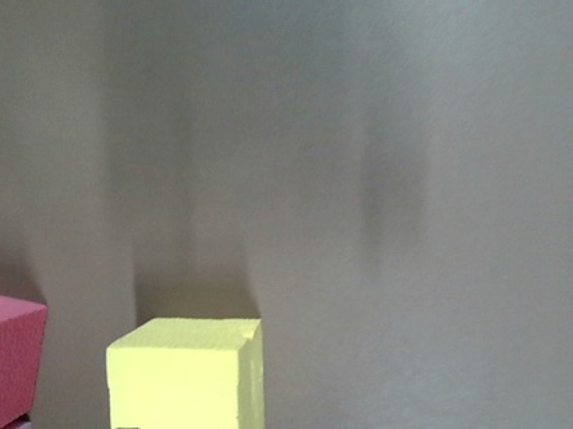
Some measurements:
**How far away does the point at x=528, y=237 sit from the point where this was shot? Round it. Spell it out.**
twenty-six centimetres

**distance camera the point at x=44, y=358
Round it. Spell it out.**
twenty-nine centimetres

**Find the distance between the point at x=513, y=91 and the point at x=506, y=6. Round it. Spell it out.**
four centimetres

